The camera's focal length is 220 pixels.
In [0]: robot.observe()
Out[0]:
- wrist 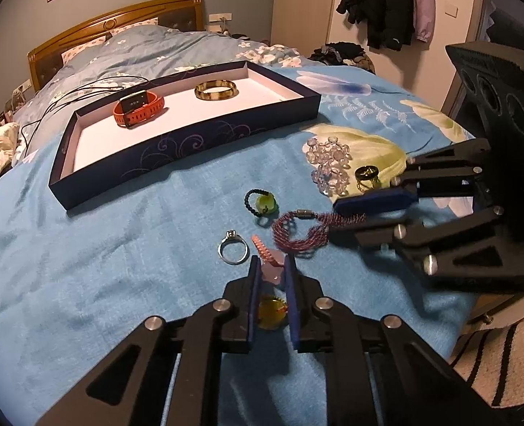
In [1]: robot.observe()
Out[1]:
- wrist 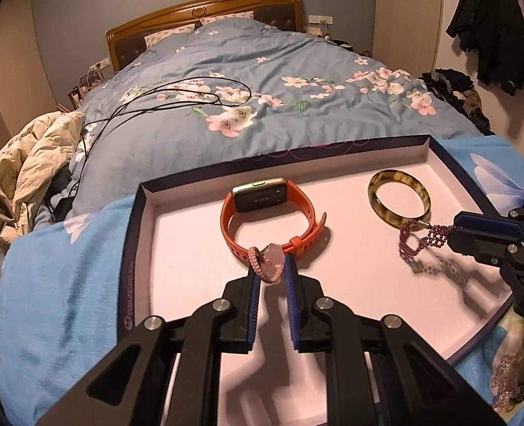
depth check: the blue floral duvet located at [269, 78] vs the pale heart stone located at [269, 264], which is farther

The blue floral duvet sits farther back.

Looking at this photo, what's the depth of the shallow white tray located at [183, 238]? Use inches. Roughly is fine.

About 7 inches from the camera.

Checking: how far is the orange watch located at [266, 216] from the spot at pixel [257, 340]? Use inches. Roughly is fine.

~4 inches

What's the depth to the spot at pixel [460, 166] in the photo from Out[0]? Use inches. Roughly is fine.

Roughly 4 inches from the viewpoint.

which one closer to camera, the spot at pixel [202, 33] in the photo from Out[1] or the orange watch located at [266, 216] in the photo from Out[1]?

That's the orange watch located at [266, 216] in the photo from Out[1].

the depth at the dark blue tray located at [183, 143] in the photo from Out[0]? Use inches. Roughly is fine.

Its depth is about 7 inches.

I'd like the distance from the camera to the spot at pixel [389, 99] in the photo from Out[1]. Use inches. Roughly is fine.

It's about 21 inches away.

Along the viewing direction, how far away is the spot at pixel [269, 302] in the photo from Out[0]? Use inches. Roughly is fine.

Looks like 4 inches.

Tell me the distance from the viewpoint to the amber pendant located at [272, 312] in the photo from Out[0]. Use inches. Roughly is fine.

The amber pendant located at [272, 312] in the photo from Out[0] sits about 4 inches away.

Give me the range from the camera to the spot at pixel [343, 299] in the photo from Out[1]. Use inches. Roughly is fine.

I'd say 5 inches.

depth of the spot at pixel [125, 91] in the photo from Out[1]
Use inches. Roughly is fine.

23 inches or so.

